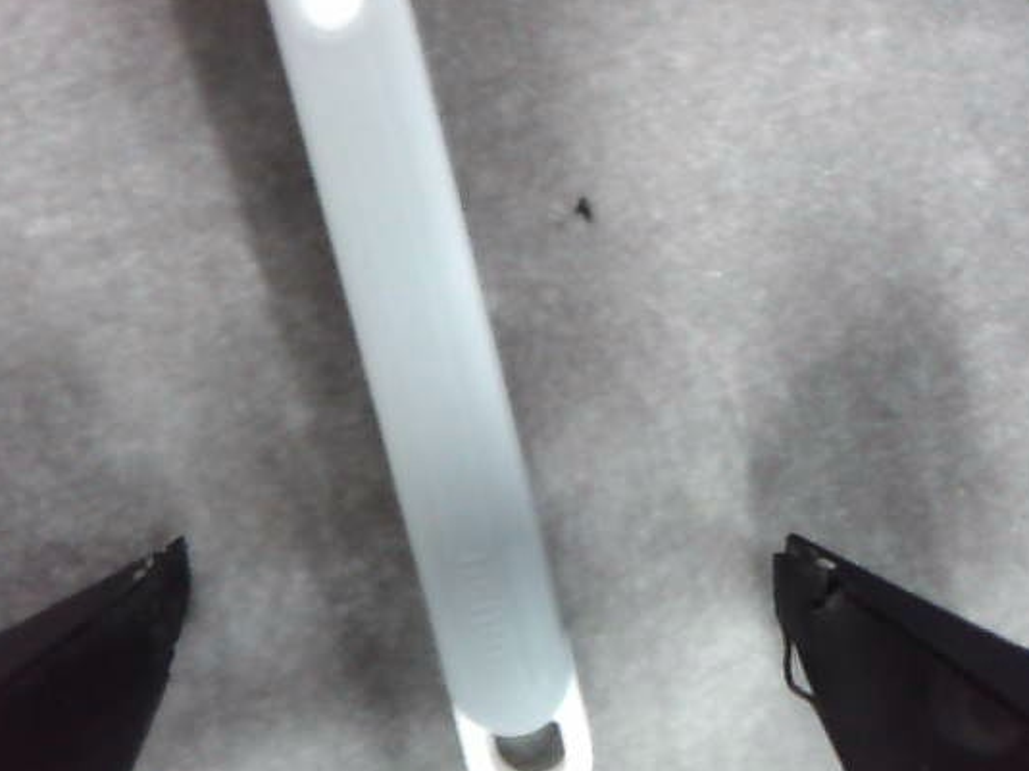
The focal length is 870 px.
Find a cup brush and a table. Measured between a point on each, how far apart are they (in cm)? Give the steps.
Cup brush: at (416, 373), depth ≈ 12.2 cm
Table: at (779, 316), depth ≈ 14.1 cm
Gap across the image ≈ 5.8 cm
Depth gap = 14.1 − 12.2 = 1.9 cm
Straight-line distance = √(gap across the image² + depth gap²) = √(5.8² + 1.9²) = 6.1 cm
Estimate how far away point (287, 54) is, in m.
0.122
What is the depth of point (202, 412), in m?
0.136
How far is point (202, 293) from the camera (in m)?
0.137
